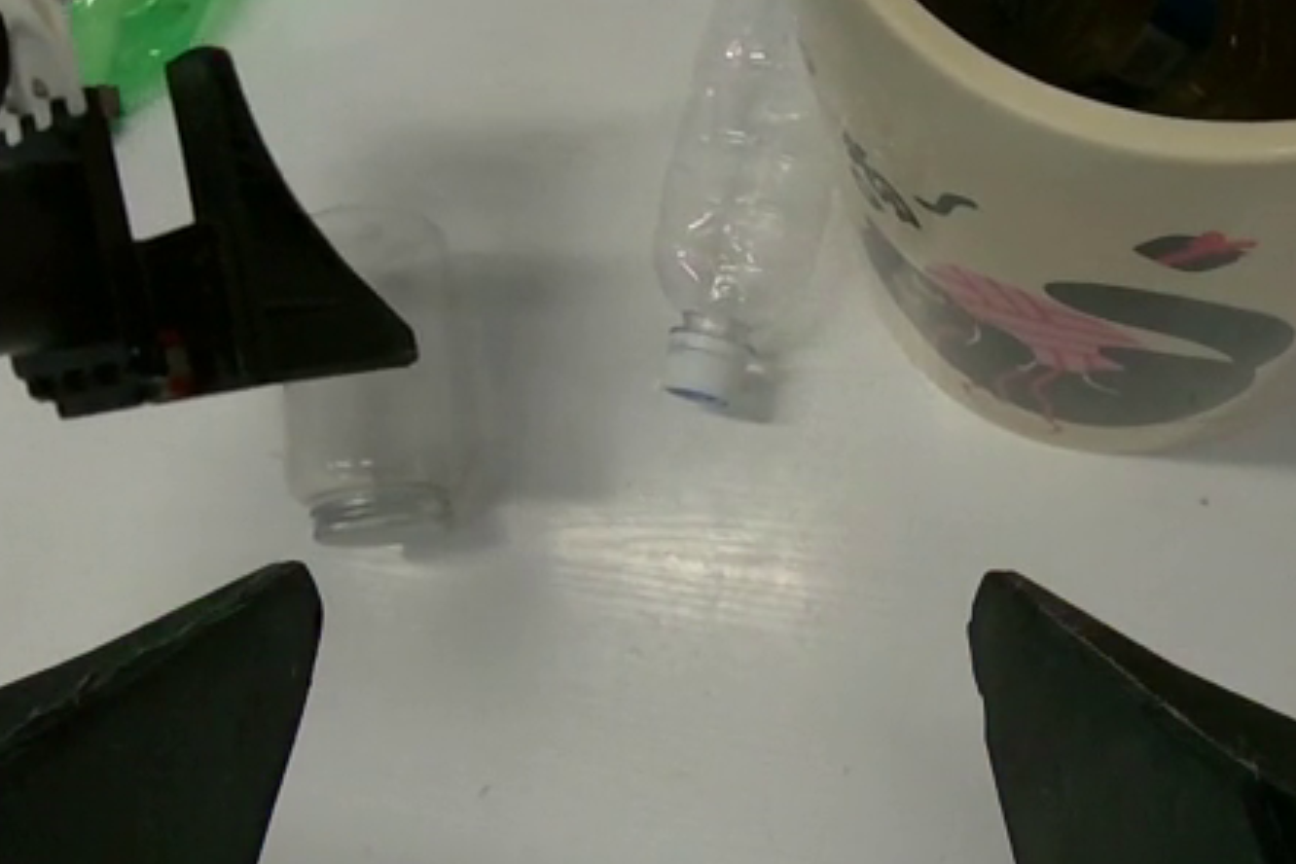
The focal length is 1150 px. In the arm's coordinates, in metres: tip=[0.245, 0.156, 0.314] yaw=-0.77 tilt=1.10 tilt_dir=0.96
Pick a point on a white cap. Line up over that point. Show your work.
White cap: at (704, 369)
Going straight down, the gripper lands at: (901, 657)
Gap right in the image ≈ -0.062 m
Gap up in the image ≈ 0.103 m
Image right, in the arm's axes = (cos(yaw), sin(yaw)) = (cos(-0.77), sin(-0.77)) = (0.718, -0.696)
Image up, in the arm's axes = (-sin(yaw), cos(yaw)) = (0.696, 0.718)
Move = gap right × image right + gap up × image up = -0.062 × (0.718, -0.696) + 0.103 × (0.696, 0.718) = (0.027, 0.117) m
Goal = tip + move = (0.245, 0.156) + (0.027, 0.117) = (0.272, 0.273) m
Length of the move = √(0.027² + 0.117²) = 0.120 m
Already lined up (within 0.02 m)? 0.120 ≥ 0.02, so no
